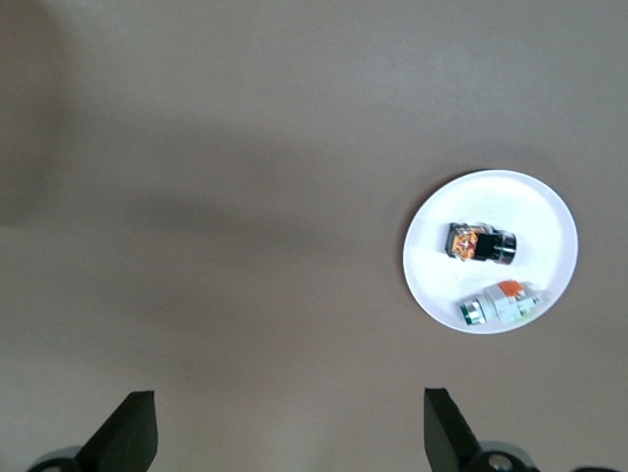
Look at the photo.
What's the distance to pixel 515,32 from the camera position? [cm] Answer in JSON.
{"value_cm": 44.3}
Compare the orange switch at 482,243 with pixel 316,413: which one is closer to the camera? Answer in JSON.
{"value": "orange switch at 482,243"}
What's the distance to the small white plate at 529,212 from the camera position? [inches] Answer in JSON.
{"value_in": 19.0}
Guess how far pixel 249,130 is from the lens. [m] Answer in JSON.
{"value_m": 0.485}
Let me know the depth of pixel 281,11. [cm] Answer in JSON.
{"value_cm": 45.1}
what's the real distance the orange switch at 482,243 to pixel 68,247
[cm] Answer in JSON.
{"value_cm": 46.5}
